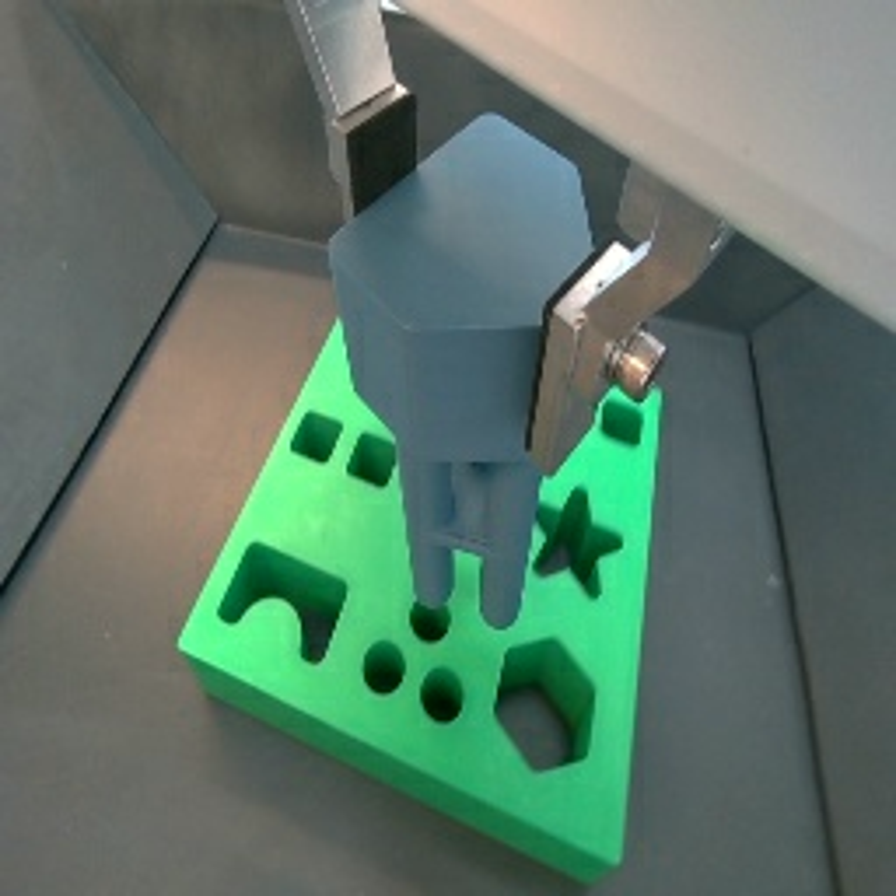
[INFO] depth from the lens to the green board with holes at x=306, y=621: 33.5 cm.
